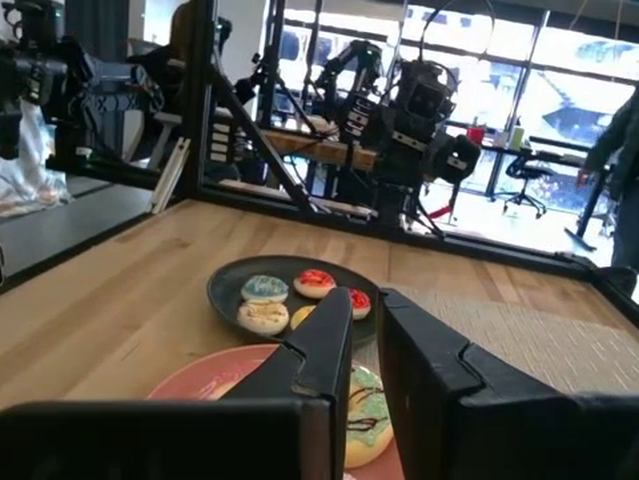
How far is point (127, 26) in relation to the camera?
10.157 ft

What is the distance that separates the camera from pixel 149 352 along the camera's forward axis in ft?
1.23

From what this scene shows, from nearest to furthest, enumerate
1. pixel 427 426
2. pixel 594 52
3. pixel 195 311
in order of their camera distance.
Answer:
pixel 427 426, pixel 195 311, pixel 594 52

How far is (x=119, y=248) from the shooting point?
0.55 meters

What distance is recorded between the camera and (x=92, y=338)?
0.38 meters

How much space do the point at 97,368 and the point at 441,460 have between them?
34.7 centimetres

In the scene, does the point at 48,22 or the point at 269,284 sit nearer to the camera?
the point at 269,284

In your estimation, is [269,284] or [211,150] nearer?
[269,284]

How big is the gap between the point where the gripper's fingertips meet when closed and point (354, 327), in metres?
0.36

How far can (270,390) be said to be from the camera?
0.06 metres

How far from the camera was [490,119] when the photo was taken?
4.30 metres

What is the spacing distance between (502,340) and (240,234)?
0.40 meters

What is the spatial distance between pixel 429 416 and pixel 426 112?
21.89 inches

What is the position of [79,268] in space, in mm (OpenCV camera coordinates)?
(-267, 32, 487)

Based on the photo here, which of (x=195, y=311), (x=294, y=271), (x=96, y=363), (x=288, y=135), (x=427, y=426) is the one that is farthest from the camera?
(x=288, y=135)

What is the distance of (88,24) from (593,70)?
4317 mm

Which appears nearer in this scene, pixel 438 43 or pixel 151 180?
pixel 151 180

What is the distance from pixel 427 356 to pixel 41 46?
799 mm

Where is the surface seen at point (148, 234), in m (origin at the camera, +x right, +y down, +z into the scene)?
(-0.239, -0.008, 0.613)

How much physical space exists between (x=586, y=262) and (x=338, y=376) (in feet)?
2.79

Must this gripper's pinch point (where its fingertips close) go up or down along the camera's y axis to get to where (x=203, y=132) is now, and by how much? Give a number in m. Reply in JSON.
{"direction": "up", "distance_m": 0.203}

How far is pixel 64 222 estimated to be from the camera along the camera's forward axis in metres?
0.60

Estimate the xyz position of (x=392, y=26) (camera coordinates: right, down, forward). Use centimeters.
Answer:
(71.5, -209.6, 422.1)

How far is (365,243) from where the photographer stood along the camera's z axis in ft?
2.40

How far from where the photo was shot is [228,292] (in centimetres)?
46.4

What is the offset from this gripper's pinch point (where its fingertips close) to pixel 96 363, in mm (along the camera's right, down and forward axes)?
(-193, 81, 243)

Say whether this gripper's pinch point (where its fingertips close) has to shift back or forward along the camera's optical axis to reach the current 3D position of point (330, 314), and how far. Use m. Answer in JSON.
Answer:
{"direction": "back", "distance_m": 0.021}
